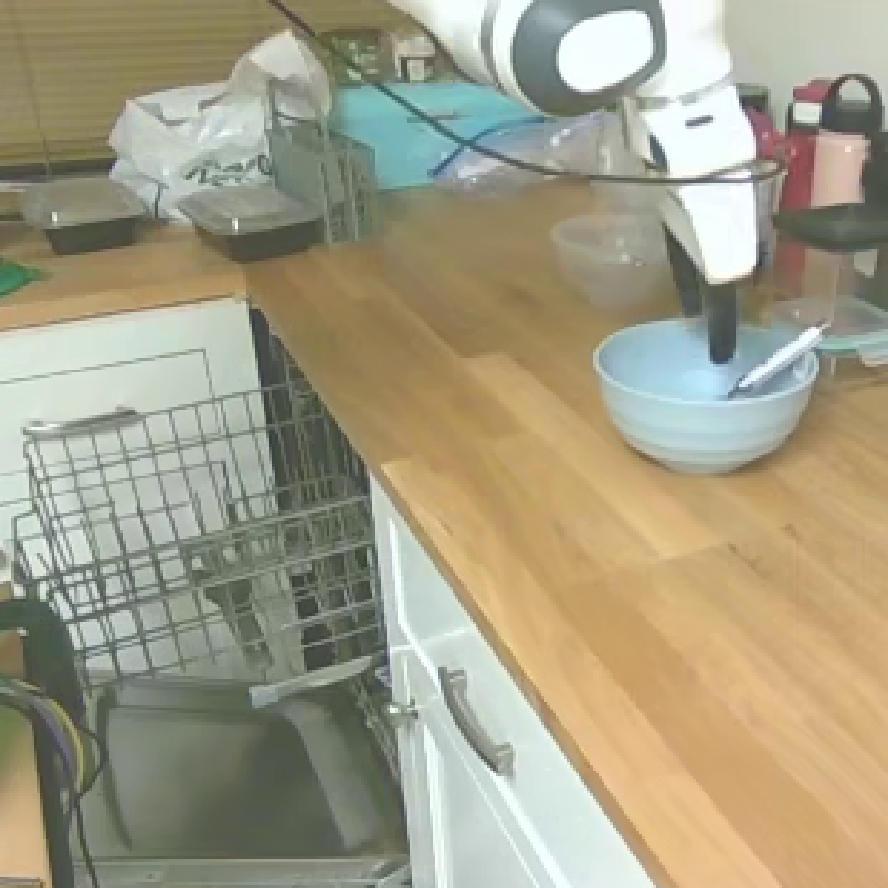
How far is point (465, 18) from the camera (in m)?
0.77
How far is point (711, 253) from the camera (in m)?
0.79
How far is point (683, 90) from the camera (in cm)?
77.7
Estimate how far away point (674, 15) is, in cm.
74.6
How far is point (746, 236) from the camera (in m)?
0.79
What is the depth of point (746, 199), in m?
0.78
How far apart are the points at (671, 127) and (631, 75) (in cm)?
5.7
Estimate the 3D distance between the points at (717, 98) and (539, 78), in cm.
14.1
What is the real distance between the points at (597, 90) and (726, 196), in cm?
11.6
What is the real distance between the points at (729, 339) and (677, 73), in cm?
21.4
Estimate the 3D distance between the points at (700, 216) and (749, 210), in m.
0.04
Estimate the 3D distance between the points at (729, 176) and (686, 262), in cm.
17.1
